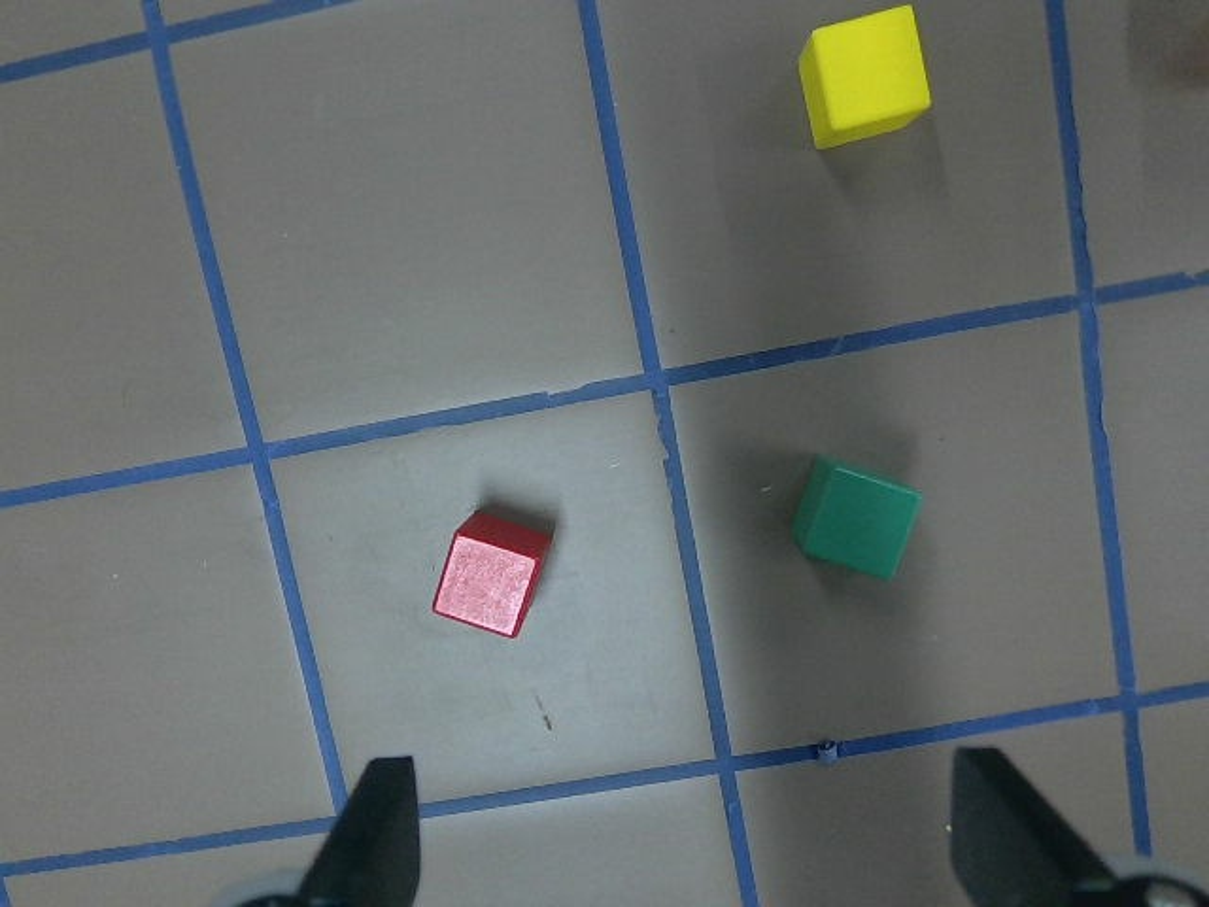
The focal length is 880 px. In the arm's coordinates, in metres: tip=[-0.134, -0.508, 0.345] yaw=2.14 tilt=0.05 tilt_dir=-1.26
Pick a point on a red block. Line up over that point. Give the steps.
Red block: at (493, 565)
Going straight down, the gripper lands at: (662, 494)
Error right in the image ≈ -0.090 m
Error up in the image ≈ -0.031 m
Image right, in the arm's axes = (cos(yaw), sin(yaw)) = (cos(2.14), sin(2.14)) = (-0.539, 0.842)
Image up, in the arm's axes = (-sin(yaw), cos(yaw)) = (-0.842, -0.539)
Move = error right * image right + error up * image up = -0.090 * (-0.539, 0.842) + (-0.031) * (-0.842, -0.539) = (0.075, -0.059) m
Target = tip + move = (-0.134, -0.508) + (0.075, -0.059) = (-0.059, -0.567) m
Length of the move = sqrt(0.075^2 + (-0.059)^2) = 0.095 m
Lined up before the move (within 0.02 m)? 0.095 >= 0.02, so no
